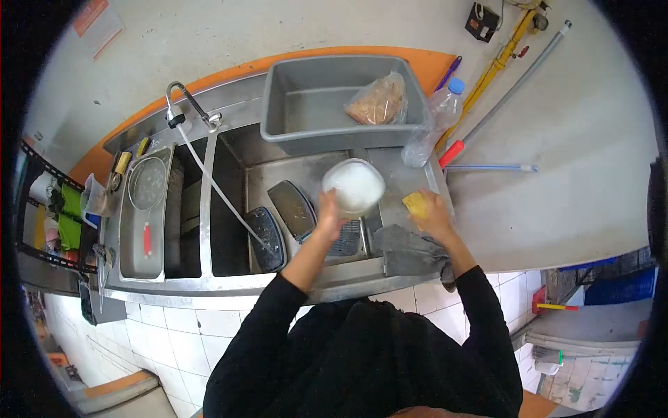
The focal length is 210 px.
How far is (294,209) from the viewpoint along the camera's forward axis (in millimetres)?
847

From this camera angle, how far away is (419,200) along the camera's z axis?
1.828 feet

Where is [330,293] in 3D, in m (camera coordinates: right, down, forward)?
(-0.020, 0.206, 0.503)

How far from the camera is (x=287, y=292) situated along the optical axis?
400 millimetres

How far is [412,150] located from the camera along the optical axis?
551mm

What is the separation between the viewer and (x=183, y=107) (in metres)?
0.581

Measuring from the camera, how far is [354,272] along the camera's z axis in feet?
1.722

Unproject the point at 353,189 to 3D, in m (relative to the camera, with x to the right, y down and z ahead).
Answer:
(0.036, -0.051, 0.516)

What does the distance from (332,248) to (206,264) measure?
0.490 metres

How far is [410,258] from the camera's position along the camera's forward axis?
20.73 inches

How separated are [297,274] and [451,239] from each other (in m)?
0.332

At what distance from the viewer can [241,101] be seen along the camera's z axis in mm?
671

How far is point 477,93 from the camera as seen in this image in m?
0.609

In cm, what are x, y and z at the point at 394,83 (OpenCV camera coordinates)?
(18.6, -42.0, 59.9)

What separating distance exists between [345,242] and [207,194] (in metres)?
0.550

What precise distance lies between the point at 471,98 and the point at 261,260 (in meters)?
1.042

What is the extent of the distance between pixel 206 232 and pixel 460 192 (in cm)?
118.6
